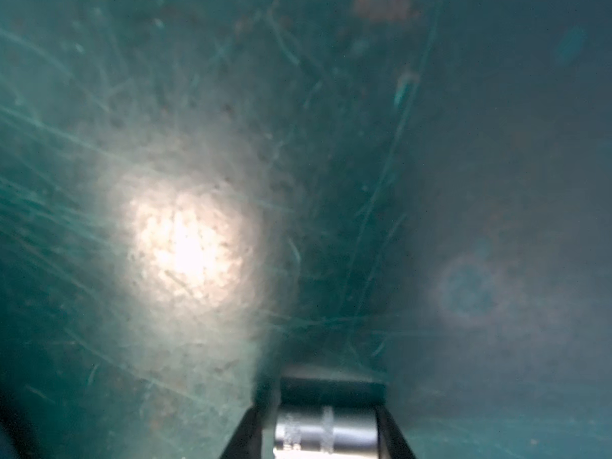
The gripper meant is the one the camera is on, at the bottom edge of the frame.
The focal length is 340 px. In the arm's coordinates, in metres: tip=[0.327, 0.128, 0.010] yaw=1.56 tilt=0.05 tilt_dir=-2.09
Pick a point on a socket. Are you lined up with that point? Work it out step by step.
Socket: at (325, 435)
Going straight down, the gripper lands at: (320, 444)
Offset right in the image ≈ 0.001 m
Offset up in the image ≈ 0.012 m
Image right, in the arm's axes = (cos(yaw), sin(yaw)) = (cos(1.56), sin(1.56)) = (0.011, 1.000)
Image up, in the arm's axes = (-sin(yaw), cos(yaw)) = (-1.000, 0.011)
Move = offset right × image right + offset up × image up = 0.001 × (0.011, 1.000) + 0.012 × (-1.000, 0.011) = (-0.012, 0.001) m
New position = tip + move = (0.327, 0.128) + (-0.012, 0.001) = (0.315, 0.129) m
Distance to move = √((-0.012)² + 0.001²) = 0.012 m
Lined up (within 0.02 m)? 0.012 < 0.02, so yes
